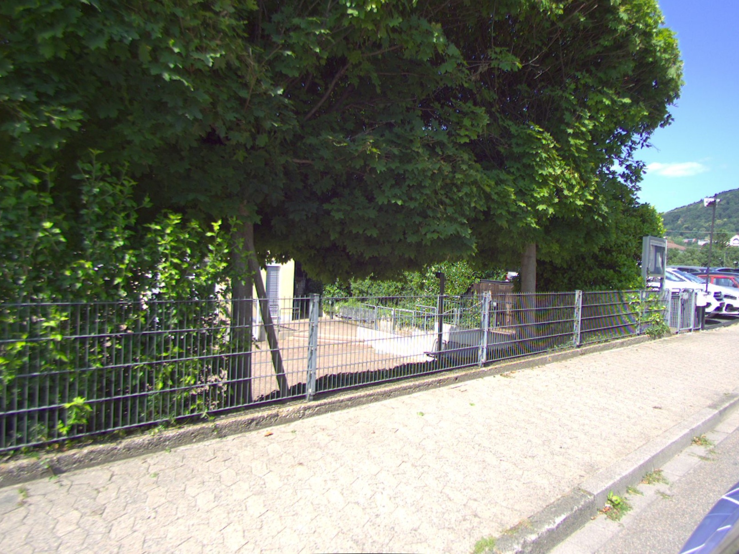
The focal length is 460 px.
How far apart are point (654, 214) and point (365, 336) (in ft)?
35.4

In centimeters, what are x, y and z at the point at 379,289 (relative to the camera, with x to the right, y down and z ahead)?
(45, 56, 2083)

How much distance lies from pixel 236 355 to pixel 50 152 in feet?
42.3

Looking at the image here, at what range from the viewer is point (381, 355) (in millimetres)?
16139

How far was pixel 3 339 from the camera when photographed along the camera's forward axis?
2643 mm

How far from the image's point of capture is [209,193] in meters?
3.85

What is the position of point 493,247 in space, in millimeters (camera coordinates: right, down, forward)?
(2100, -491, 7800)

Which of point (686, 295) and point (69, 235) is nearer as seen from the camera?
point (69, 235)

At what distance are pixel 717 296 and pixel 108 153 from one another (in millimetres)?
14593

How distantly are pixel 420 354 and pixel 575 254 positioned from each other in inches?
319

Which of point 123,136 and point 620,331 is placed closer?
point 123,136

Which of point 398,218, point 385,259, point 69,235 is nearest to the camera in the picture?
point 69,235

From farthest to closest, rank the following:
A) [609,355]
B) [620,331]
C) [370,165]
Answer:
[620,331] > [609,355] > [370,165]

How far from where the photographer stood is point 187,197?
370 centimetres

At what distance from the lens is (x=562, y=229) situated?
743 cm

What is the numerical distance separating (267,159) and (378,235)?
140cm

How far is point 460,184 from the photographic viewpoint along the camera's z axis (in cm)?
507

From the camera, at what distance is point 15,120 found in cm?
259

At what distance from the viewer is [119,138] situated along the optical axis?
124 inches

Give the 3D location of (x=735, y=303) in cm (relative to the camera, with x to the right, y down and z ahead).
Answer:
(1110, 77, 1392)

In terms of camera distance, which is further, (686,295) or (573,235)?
(686,295)

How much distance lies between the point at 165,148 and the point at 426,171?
7.95 ft

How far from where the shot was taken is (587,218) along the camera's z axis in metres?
7.26
